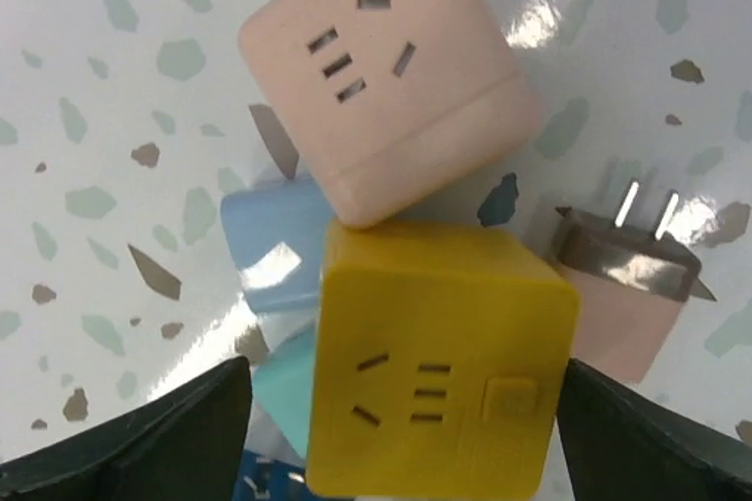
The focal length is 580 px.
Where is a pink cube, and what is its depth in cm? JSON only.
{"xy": [388, 75], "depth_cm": 13.4}
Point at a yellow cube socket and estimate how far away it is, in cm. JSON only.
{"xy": [432, 361], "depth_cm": 13.0}
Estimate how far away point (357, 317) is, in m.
0.125
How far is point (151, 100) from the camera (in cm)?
20.1
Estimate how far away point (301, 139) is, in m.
0.142
